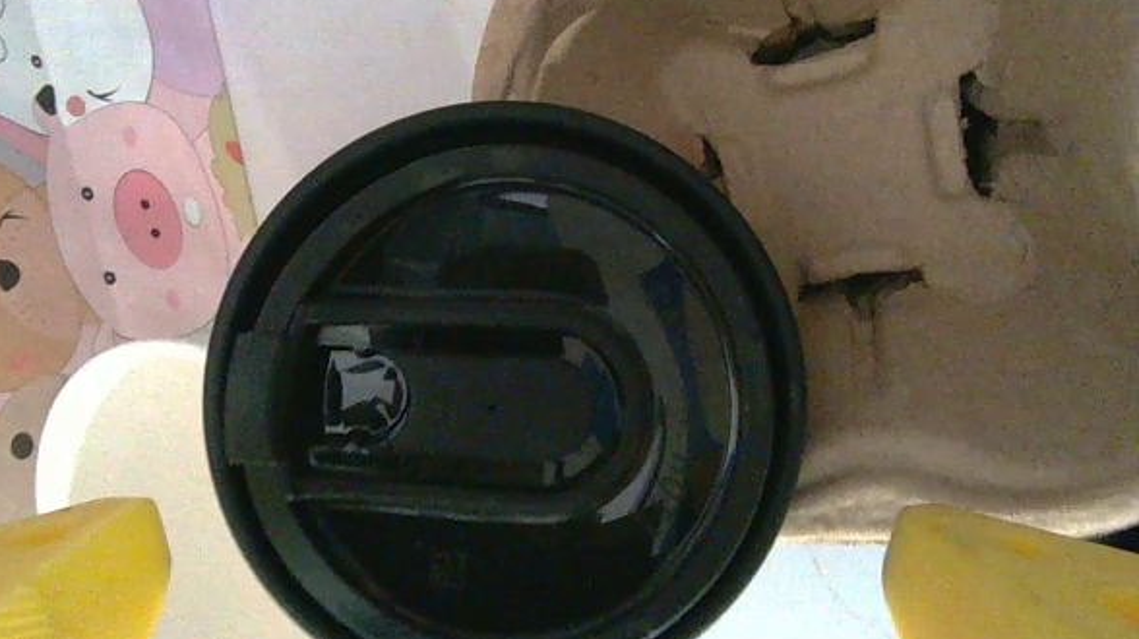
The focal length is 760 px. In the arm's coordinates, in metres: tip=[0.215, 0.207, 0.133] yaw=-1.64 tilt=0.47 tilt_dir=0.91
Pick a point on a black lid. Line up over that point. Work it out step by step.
Black lid: pixel (504, 450)
Going straight down, the gripper lands at: (554, 500)
Gap right in the picture ≈ -0.007 m
Gap up in the picture ≈ 0.006 m
Picture right, in the arm's axes = (cos(yaw), sin(yaw)) = (cos(-1.64), sin(-1.64)) = (-0.069, -0.998)
Picture up, in the arm's axes = (-sin(yaw), cos(yaw)) = (0.998, -0.069)
Move = gap right · picture right + gap up · picture up = -0.007 · (-0.069, -0.998) + 0.006 · (0.998, -0.069) = (0.006, 0.007) m
Target = tip + move = (0.215, 0.207) + (0.006, 0.007) = (0.221, 0.214) m
Length of the move = √(0.006² + 0.007²) = 0.009 m
Lined up already (within 0.02 m)? 0.009 < 0.02, so yes
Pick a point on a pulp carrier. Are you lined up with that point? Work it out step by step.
Pulp carrier: pixel (868, 150)
Going straight down, the gripper lands at: (554, 500)
Gap right in the picture ≈ 0.036 m
Gap up in the picture ≈ 0.045 m
Picture right, in the arm's axes = (cos(yaw), sin(yaw)) = (cos(-1.64), sin(-1.64)) = (-0.069, -0.998)
Picture up, in the arm's axes = (-sin(yaw), cos(yaw)) = (0.998, -0.069)
Move = gap right · picture right + gap up · picture up = 0.036 · (-0.069, -0.998) + 0.045 · (0.998, -0.069) = (0.042, -0.039) m
Target = tip + move = (0.215, 0.207) + (0.042, -0.039) = (0.257, 0.168) m
Length of the move = √(0.042² + (-0.039)²) = 0.057 m
Lined up (within 0.02 m)? 0.057 ≥ 0.02, so no
